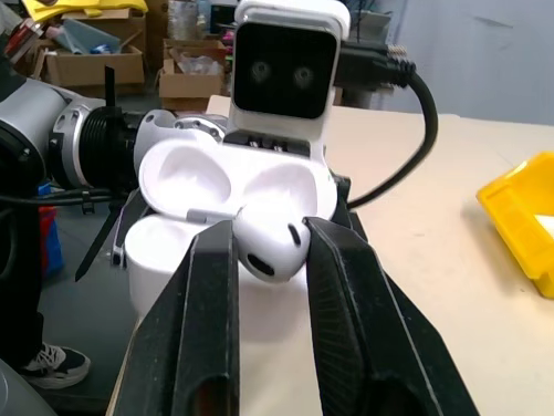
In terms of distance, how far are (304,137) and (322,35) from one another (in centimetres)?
4.5

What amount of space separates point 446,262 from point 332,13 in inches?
10.49

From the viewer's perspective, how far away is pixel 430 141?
217 mm

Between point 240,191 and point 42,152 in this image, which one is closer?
point 240,191

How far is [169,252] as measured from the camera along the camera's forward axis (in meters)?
0.114

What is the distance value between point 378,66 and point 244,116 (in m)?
0.059

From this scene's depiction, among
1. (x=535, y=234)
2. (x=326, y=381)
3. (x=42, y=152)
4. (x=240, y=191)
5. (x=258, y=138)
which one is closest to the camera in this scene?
(x=326, y=381)

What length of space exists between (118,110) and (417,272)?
10.11 inches

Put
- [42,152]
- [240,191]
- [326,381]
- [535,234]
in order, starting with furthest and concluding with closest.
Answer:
[535,234] > [42,152] > [240,191] > [326,381]

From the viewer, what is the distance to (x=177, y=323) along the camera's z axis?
65 millimetres

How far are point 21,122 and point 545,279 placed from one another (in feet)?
1.261

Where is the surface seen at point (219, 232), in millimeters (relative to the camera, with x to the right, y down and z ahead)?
(-12, 5, 86)

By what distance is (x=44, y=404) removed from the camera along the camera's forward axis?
0.384 m

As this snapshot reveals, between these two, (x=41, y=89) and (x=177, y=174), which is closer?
(x=177, y=174)

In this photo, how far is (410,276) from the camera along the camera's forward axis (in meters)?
0.352

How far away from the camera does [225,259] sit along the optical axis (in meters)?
0.075

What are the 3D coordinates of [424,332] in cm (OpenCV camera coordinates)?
(2.2, 1.8, 6.7)

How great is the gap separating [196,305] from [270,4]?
138 millimetres

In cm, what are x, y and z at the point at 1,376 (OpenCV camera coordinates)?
(-22.3, 13.7, 33.4)

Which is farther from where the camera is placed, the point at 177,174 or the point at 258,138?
the point at 258,138

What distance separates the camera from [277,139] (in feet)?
0.638

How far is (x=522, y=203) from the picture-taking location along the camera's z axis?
0.399 meters

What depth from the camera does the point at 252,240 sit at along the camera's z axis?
9.5 cm
